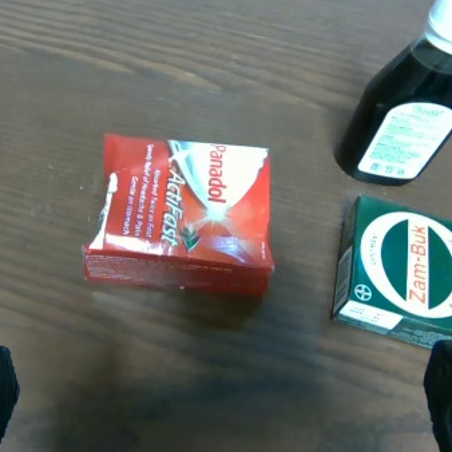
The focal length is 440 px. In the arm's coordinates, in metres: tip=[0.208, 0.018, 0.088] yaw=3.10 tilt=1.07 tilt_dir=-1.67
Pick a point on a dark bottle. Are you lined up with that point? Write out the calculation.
Dark bottle: pixel (411, 110)
Where the gripper would land if lowered straight down: (180, 434)
Offset right in the picture: about 0.102 m
Offset up in the picture: about 0.137 m
Picture right, in the arm's axes = (cos(yaw), sin(yaw)) = (cos(3.10), sin(3.10)) = (-0.999, 0.042)
Picture up, in the arm's axes = (-sin(yaw), cos(yaw)) = (-0.042, -0.999)
Move = offset right * picture right + offset up * picture up = 0.102 * (-0.999, 0.042) + 0.137 * (-0.042, -0.999) = (-0.108, -0.133) m
Target = tip + move = (0.208, 0.018) + (-0.108, -0.133) = (0.100, -0.115) m
Length of the move = sqrt((-0.108)^2 + (-0.133)^2) = 0.171 m
Lined up (within 0.02 m)? 0.171 >= 0.02, so no
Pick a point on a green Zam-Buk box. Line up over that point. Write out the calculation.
Green Zam-Buk box: pixel (408, 278)
Where the gripper would land if lowered straight down: (180, 434)
Offset right in the picture: about 0.099 m
Offset up in the picture: about 0.063 m
Picture right, in the arm's axes = (cos(yaw), sin(yaw)) = (cos(3.10), sin(3.10)) = (-0.999, 0.042)
Picture up, in the arm's axes = (-sin(yaw), cos(yaw)) = (-0.042, -0.999)
Move = offset right * picture right + offset up * picture up = 0.099 * (-0.999, 0.042) + 0.063 * (-0.042, -0.999) = (-0.102, -0.059) m
Target = tip + move = (0.208, 0.018) + (-0.102, -0.059) = (0.106, -0.041) m
Length of the move = sqrt((-0.102)^2 + (-0.059)^2) = 0.118 m
Lined up before moving (within 0.02 m)? 0.118 >= 0.02, so no
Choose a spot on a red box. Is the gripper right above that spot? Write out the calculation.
Red box: pixel (182, 237)
Where the gripper would land if lowered straight down: (180, 434)
Offset right in the picture: about -0.005 m
Offset up in the picture: about 0.074 m
Picture right, in the arm's axes = (cos(yaw), sin(yaw)) = (cos(3.10), sin(3.10)) = (-0.999, 0.042)
Picture up, in the arm's axes = (-sin(yaw), cos(yaw)) = (-0.042, -0.999)
Move = offset right * picture right + offset up * picture up = -0.005 * (-0.999, 0.042) + 0.074 * (-0.042, -0.999) = (0.002, -0.074) m
Target = tip + move = (0.208, 0.018) + (0.002, -0.074) = (0.210, -0.056) m
Length of the move = sqrt(0.002^2 + (-0.074)^2) = 0.074 m
Lined up (within 0.02 m)? 0.074 >= 0.02, so no
